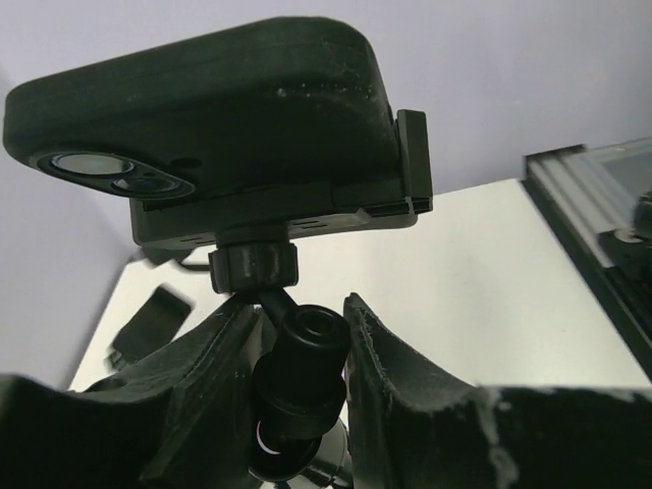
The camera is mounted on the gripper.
The spot at pixel (59,253) has a depth from the camera of 0.670 meters.
The distance from the camera to the spot at pixel (169,246) is 0.133 meters.
Between the spot at pixel (217,351) and the spot at pixel (465,337), the greater distance from the camera belongs to the spot at pixel (465,337).
The spot at pixel (396,200) lies at roughly 0.117 meters from the camera.
The real-world distance between the spot at pixel (59,253) and the spot at pixel (409,38) is approximately 0.609 meters.
Out of the spot at pixel (537,465) and the spot at pixel (409,38), the one further from the camera is the spot at pixel (409,38).
